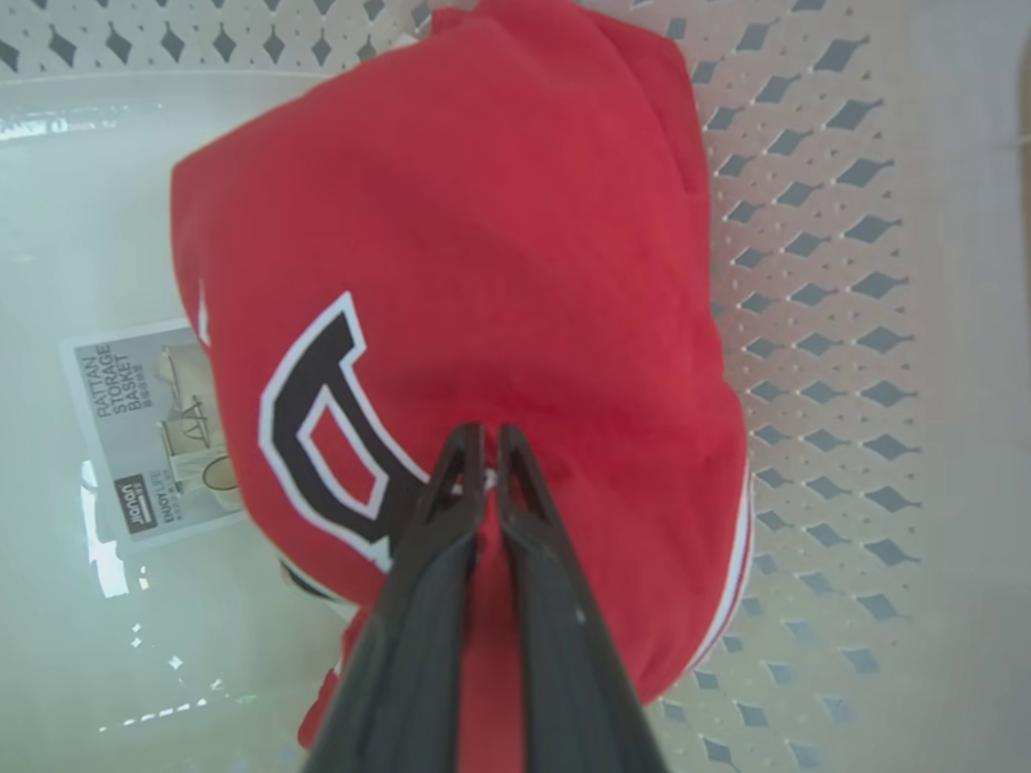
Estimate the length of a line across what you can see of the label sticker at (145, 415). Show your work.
Real size ≈ 6.1 cm
Opposite edges: (126, 333), (174, 533)
Size in pixels = √((174 - 126)² + (533 - 333)²) = 206 px
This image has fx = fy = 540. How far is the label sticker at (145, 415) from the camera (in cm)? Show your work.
Depth = focal length × real size / size in pixels = 540 × 6.1 / 206 = 16.0 cm
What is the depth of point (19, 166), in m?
0.138
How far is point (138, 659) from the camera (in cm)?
15.9
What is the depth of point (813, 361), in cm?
12.7
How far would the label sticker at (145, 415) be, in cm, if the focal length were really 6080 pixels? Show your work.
Depth = focal length × real size / size in pixels = 6080 × 6.1 / 206 = 180.0 cm
